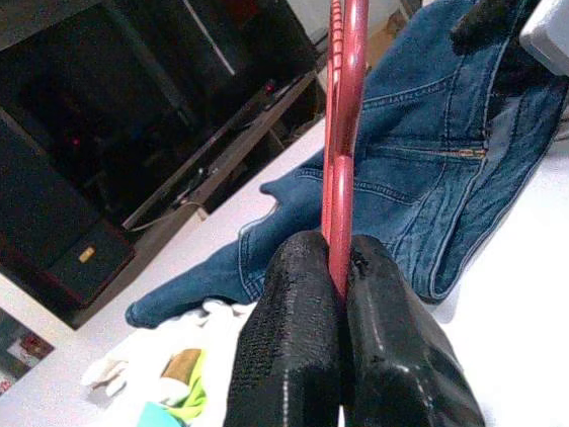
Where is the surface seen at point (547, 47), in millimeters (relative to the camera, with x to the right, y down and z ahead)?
(151, -96, 235)

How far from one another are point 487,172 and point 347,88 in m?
0.298

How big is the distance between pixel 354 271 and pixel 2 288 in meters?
1.276

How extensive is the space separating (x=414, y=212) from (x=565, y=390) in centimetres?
16.6

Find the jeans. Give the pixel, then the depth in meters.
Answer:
(421, 183), 0.368 meters

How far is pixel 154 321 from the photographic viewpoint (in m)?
0.381

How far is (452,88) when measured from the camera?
13.75 inches

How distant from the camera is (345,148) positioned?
0.085m

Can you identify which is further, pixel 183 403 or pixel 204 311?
pixel 204 311

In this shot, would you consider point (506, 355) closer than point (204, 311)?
Yes

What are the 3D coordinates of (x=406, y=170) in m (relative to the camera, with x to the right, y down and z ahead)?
(0.114, -0.040, 0.384)

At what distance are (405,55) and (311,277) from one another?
13.38 inches

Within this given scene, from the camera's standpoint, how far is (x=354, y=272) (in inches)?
2.96

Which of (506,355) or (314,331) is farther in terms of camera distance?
(506,355)

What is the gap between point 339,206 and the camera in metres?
0.083

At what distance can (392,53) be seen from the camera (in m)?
0.365

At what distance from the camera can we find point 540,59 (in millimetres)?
248

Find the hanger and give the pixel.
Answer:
(344,134)

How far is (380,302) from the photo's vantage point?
65mm
